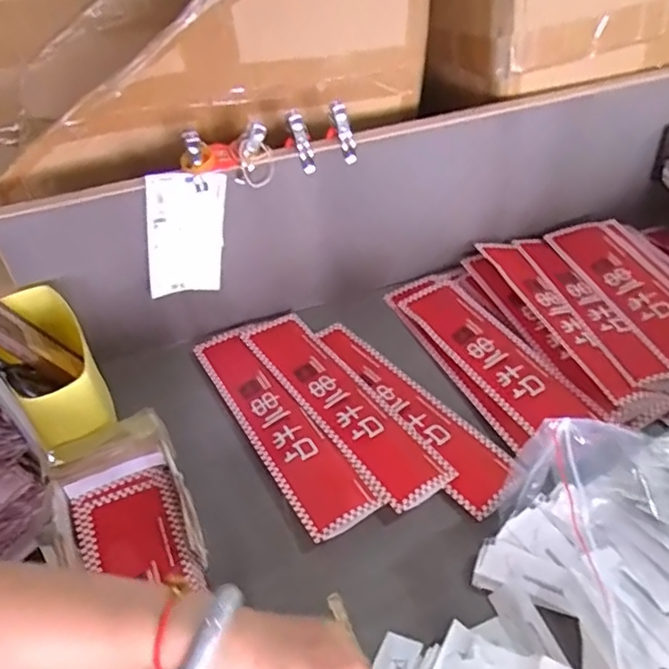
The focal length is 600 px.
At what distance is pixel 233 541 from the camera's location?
0.498 m

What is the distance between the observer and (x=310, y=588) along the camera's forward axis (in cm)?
48.0

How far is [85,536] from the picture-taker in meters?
0.508

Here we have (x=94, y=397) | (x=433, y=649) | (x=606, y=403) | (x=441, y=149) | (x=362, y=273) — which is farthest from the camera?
(x=362, y=273)

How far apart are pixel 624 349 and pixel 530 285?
129 mm

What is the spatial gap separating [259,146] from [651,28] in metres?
0.466

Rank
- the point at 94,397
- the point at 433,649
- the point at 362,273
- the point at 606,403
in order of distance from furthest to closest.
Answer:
the point at 362,273 > the point at 606,403 > the point at 94,397 > the point at 433,649

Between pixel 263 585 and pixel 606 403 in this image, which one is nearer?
pixel 263 585

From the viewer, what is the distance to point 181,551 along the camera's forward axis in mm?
482

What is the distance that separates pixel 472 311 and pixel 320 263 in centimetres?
18.5

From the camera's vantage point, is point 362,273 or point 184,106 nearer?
point 184,106

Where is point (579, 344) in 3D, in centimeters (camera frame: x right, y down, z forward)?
(25.0, 1.0, 61.5)

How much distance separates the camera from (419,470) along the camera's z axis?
544 mm

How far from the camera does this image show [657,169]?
803 millimetres

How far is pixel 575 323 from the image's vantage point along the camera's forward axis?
64.0 cm

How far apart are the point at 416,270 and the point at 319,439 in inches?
10.93

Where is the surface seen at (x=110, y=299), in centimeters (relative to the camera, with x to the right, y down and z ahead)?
(-22.8, -3.5, 60.7)

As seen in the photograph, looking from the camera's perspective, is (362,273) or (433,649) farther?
(362,273)

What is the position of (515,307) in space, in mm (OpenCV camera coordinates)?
(212, -31, 703)

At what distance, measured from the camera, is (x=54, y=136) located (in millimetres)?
585

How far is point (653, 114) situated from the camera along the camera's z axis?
0.717 m

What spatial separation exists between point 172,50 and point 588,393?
52.2 cm

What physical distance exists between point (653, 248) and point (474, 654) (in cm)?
54.8
